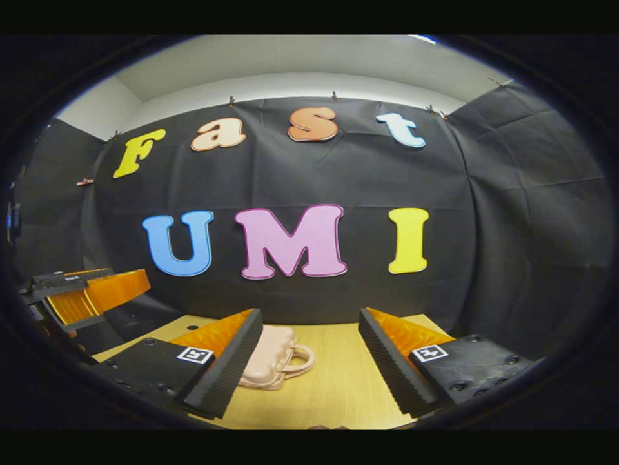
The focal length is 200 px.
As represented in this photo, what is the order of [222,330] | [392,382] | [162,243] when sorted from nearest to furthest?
[392,382], [222,330], [162,243]

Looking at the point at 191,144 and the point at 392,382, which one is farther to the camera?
the point at 191,144

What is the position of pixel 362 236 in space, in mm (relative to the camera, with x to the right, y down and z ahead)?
(185, 14, 664)

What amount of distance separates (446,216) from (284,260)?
693 mm

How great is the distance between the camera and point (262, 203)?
66.1 cm

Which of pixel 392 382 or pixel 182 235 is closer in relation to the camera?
pixel 392 382

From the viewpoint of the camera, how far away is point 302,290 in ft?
2.216

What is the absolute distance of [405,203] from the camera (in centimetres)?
66.2

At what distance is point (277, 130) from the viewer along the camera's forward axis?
654 mm

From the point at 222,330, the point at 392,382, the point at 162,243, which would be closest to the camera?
the point at 392,382

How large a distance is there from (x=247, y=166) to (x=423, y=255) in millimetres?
774

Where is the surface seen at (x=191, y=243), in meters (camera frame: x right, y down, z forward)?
(-0.480, 0.042, 0.684)

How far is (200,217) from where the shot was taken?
66.0cm

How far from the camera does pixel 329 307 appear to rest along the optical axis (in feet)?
2.235

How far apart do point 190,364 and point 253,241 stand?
629 millimetres

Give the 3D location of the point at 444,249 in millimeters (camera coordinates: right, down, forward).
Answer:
(570, 66, 666)

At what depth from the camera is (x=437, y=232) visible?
0.663 meters

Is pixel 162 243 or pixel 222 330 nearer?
pixel 222 330

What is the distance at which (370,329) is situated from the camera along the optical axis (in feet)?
0.354

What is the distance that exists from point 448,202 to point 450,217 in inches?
2.87

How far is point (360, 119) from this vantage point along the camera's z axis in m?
0.655

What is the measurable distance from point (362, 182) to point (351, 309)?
21.02 inches

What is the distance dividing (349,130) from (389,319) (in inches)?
30.17
